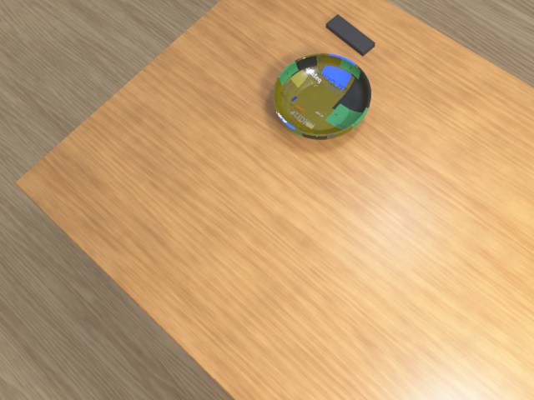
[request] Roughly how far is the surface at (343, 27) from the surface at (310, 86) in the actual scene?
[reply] 137mm
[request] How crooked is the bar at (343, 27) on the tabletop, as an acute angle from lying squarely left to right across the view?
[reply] 48 deg
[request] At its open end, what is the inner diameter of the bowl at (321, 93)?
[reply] 161mm
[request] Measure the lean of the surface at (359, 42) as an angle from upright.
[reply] 89 deg
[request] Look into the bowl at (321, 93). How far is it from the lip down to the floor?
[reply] 39mm
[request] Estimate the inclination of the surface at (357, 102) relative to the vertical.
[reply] 58 deg
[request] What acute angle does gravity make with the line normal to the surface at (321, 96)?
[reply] 0 deg
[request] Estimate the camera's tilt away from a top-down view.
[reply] 25 deg
